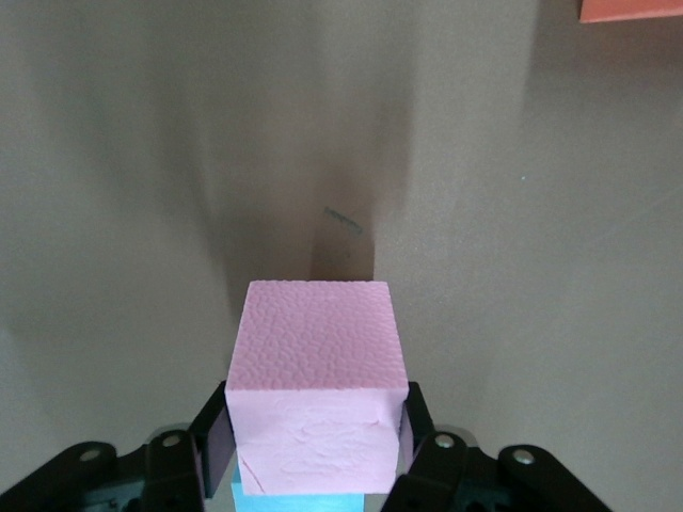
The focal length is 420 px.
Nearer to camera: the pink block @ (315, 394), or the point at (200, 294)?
The pink block @ (315, 394) sits closer.
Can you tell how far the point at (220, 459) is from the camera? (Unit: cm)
Roughly 13.9 centimetres from the viewpoint.
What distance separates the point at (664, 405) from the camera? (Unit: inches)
Somewhere near 9.4 inches.
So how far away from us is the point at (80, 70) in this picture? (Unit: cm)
That's 16.0 centimetres.
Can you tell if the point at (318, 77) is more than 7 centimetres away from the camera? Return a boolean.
True
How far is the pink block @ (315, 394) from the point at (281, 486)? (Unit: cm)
roughly 4.9 centimetres
